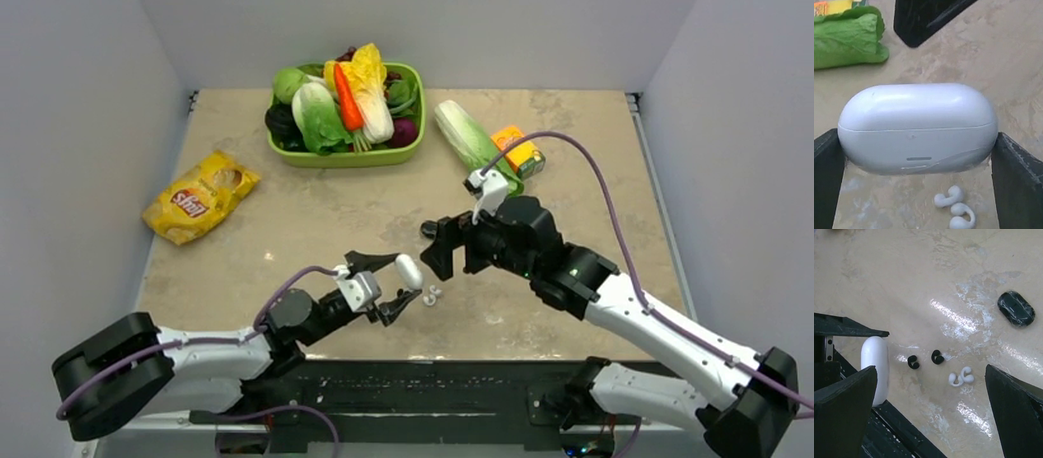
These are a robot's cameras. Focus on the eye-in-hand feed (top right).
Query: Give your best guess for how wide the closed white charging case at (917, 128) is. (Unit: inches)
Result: Probably around 1.4 inches.
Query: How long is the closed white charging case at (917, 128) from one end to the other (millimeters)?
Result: close to 65 millimeters
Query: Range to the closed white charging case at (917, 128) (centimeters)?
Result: The depth is 12.4 centimeters.
